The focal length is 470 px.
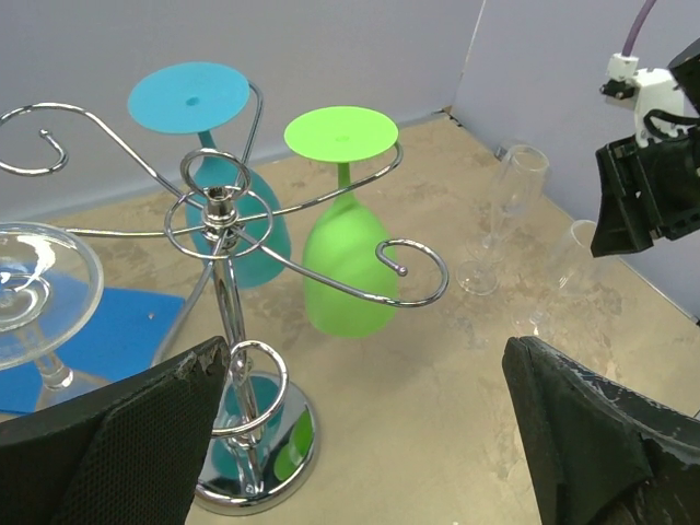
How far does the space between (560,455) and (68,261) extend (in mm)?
200

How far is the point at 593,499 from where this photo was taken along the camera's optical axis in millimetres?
90

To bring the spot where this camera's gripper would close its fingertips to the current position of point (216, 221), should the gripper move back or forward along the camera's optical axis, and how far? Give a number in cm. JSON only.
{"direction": "forward", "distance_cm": 11.0}

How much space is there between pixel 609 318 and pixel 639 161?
0.384 metres

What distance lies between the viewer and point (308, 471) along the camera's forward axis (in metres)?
0.485

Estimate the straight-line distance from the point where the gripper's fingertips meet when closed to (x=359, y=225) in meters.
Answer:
0.213

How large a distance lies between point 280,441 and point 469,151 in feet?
2.219

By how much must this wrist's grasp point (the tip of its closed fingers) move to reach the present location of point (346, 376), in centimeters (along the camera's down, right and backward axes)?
(11.1, -1.2, -42.0)

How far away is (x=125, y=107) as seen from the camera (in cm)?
66.3

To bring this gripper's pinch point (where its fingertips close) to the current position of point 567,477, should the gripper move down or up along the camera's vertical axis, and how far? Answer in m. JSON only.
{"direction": "down", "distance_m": 0.023}

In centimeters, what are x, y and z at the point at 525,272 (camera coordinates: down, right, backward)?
(1.7, 27.9, -72.0)

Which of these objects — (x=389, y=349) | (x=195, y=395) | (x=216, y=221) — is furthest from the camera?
(x=389, y=349)

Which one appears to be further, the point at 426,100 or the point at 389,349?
the point at 426,100

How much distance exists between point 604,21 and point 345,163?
0.666 meters

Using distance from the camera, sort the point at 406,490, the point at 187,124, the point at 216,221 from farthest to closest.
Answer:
the point at 406,490
the point at 187,124
the point at 216,221

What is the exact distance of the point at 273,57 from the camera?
0.731 meters

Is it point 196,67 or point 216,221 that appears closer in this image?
point 216,221

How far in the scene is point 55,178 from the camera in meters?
0.677

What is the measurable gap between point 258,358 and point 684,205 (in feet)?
1.537

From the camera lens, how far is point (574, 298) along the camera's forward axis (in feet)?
2.287

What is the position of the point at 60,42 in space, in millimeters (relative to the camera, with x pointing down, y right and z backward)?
(-250, -326, -571)

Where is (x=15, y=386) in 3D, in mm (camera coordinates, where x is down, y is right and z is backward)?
(126, -336, -511)

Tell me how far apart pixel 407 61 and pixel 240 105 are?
2.202 ft

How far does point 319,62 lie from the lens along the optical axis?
78.3cm

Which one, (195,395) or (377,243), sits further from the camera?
(377,243)

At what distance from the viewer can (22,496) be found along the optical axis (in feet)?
0.239

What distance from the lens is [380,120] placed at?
32.3 centimetres
